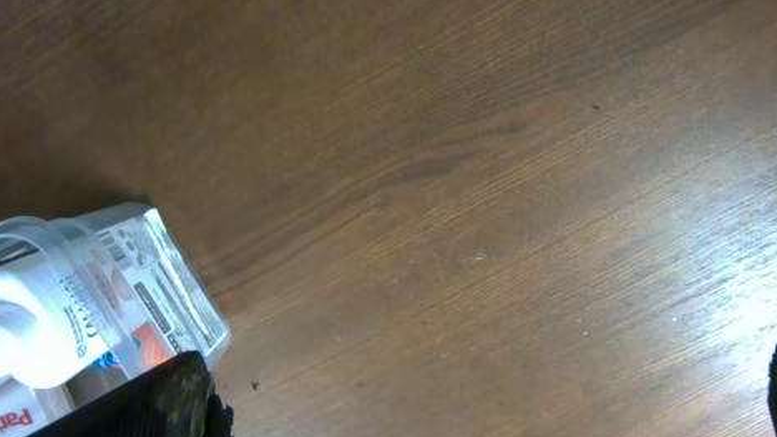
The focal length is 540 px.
What is the distance that the fingertips are from the white bottle near <29, 338> (millimetres)? Reply in plain English.
=> Straight-line range from the fingertips to the white bottle near <29, 338>: 253 mm.
